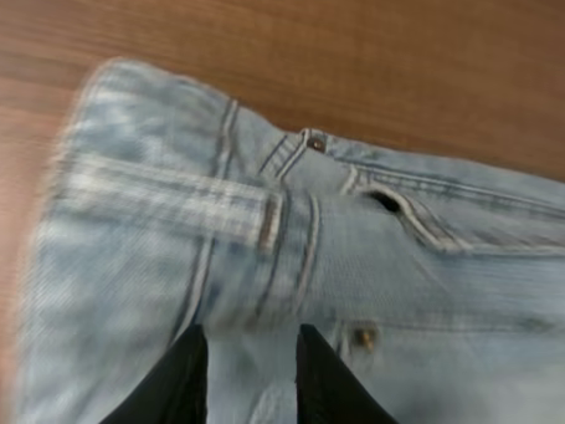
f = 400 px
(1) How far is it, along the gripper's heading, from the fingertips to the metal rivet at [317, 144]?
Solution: about 0.137 metres
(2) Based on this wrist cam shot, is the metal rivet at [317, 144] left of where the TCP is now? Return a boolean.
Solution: false
